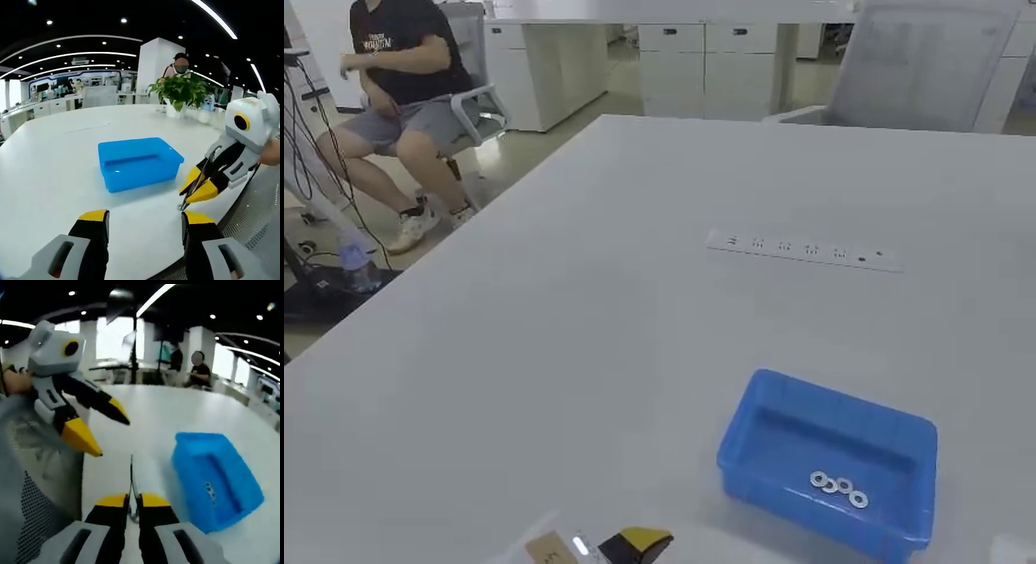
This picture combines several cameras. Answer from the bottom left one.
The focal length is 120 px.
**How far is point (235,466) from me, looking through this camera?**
~173 millimetres

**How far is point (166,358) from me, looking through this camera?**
~1688 millimetres

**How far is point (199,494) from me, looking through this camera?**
~123 millimetres

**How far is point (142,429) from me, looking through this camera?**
~309 millimetres

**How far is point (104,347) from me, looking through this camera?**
~3299 millimetres

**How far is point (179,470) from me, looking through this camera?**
~190 millimetres

